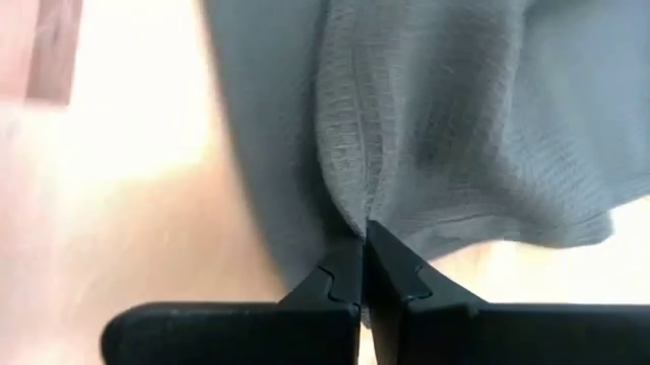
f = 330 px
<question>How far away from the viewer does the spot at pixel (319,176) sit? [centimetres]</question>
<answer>11.3</answer>
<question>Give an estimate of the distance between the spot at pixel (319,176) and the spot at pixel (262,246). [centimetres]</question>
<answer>3.0</answer>
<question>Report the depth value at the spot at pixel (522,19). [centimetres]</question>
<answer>14.6</answer>
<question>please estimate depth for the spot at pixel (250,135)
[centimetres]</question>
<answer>10.5</answer>
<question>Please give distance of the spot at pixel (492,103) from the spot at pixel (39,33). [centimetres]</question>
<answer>14.6</answer>
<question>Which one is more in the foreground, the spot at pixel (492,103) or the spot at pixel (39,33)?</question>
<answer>spot at pixel (39,33)</answer>
